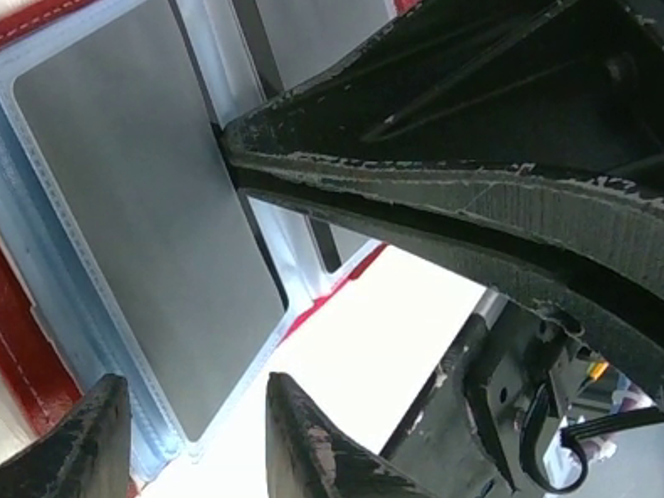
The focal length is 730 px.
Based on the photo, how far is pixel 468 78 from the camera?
151mm

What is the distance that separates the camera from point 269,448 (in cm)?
12.9

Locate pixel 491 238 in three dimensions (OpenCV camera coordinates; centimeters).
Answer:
(3.0, -0.2, 14.9)

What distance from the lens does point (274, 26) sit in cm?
18.1

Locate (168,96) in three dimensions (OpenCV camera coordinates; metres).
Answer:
(-0.035, -0.032, 0.154)

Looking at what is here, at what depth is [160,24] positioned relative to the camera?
15.2cm

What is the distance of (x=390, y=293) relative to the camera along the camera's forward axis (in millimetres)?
246

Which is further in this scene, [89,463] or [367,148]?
[367,148]

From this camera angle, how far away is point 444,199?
14.2cm

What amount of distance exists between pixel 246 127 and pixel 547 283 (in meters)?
0.072

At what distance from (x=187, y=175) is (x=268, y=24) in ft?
0.151

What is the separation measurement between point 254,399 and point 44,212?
3.53 inches

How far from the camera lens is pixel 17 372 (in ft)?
0.447

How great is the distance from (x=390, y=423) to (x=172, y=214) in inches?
5.12

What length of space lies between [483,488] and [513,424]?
2.9cm

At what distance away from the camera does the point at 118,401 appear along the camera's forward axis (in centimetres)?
11.9

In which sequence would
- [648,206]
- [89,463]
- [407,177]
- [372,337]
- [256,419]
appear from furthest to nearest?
[372,337]
[256,419]
[407,177]
[648,206]
[89,463]

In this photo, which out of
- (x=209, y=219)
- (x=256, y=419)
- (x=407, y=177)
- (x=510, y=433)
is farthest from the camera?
(x=510, y=433)

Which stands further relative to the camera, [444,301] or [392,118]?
[444,301]

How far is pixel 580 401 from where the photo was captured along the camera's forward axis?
363mm

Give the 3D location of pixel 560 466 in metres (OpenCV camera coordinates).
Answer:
(0.108, 0.105, 0.366)

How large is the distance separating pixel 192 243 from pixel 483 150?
6.3 centimetres

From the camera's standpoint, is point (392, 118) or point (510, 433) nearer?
point (392, 118)
